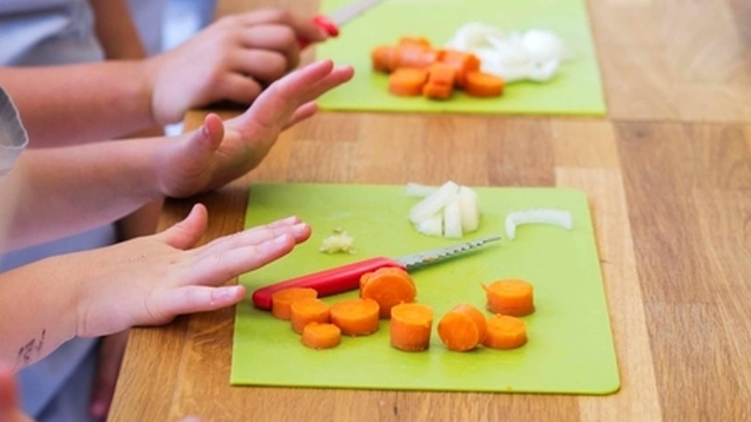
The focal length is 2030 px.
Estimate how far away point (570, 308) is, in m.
1.579
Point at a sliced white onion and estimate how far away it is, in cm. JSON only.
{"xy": [538, 218], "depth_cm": 170.9}
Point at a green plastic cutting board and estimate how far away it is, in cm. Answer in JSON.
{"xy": [441, 287], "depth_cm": 160.5}
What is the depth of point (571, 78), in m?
1.970
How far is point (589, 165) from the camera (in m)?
1.810
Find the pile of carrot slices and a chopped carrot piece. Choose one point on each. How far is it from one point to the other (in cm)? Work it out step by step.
Pile of carrot slices: at (407, 315), depth ~ 153.0 cm
Chopped carrot piece: at (355, 316), depth ~ 153.9 cm
Offset across the image ~ 3.9 cm
Depth offset = 153.9 - 153.0 = 0.9 cm
Straight-line distance = sqrt(offset across the image**2 + depth offset**2) = sqrt(3.9**2 + 0.9**2) = 4.0 cm
